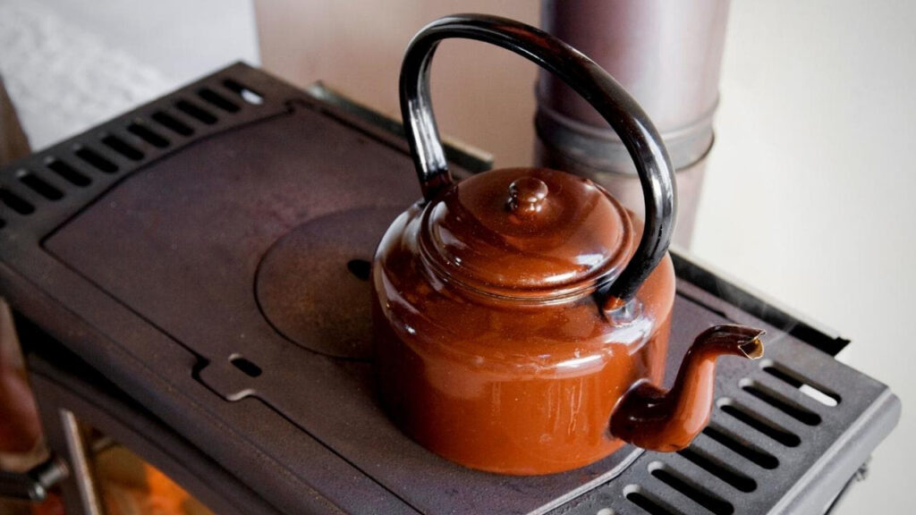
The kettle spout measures 41 millimetres across.
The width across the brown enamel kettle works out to 169 millimetres.
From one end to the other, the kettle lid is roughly 119 millimetres.
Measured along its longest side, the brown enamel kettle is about 260 millimetres.
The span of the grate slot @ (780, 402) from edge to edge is 9 millimetres.
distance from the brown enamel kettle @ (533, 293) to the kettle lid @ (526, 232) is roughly 38 millimetres
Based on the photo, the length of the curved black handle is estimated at 167 millimetres.
